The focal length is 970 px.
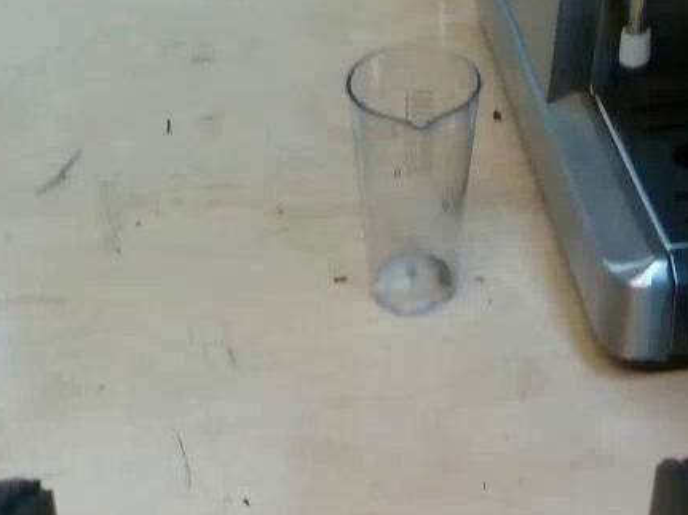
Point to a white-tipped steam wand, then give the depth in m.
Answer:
(634, 15), 0.421 m

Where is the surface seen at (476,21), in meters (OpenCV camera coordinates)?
(0.081, -0.145, 0.612)

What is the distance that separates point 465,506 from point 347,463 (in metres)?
0.049

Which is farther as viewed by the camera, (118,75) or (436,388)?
(118,75)

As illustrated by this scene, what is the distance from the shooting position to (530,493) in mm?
366

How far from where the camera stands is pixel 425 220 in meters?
0.399

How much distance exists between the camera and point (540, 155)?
47.3 cm

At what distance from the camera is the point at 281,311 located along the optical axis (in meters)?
0.442

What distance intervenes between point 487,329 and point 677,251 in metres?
0.088

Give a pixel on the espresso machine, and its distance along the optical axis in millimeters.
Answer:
[666,126], 436 millimeters

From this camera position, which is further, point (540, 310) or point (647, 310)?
point (540, 310)

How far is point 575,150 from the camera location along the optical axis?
17.17 inches

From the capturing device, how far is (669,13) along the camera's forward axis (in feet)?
1.414

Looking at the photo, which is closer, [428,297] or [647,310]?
[647,310]

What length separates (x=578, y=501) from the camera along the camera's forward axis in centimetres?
36.3

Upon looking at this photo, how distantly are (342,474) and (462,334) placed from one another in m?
0.090

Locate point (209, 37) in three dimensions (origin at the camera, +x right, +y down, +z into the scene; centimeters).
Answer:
(-8.4, -13.7, 61.5)

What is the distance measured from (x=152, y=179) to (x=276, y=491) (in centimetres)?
21.1

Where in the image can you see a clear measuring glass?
(412, 182)

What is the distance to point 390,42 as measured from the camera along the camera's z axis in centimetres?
60.1
